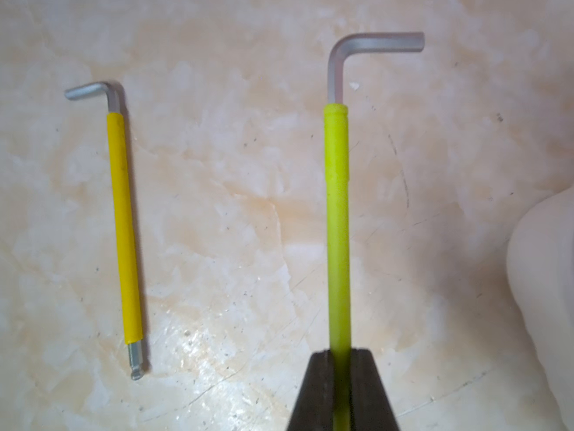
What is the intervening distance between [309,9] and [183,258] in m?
0.185

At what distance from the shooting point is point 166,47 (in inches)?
9.00

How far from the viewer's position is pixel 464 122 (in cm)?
17.9

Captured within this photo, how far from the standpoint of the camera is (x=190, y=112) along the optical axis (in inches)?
8.54

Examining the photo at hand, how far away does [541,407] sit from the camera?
0.485 ft

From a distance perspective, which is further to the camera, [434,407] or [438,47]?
[438,47]

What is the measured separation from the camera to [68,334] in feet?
0.690

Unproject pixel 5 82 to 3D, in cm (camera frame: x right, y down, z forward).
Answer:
(-19.9, -9.0, 24.8)

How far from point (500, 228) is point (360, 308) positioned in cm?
10.0

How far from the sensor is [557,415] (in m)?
0.145

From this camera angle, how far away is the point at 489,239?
0.166 meters

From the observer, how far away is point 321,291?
182 mm

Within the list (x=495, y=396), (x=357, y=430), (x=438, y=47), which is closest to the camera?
(x=357, y=430)

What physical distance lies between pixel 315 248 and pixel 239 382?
8.6 cm

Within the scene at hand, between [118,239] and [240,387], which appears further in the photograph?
[118,239]

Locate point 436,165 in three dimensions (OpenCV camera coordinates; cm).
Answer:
(9.8, -3.1, 17.9)

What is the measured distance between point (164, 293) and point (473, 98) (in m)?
0.235
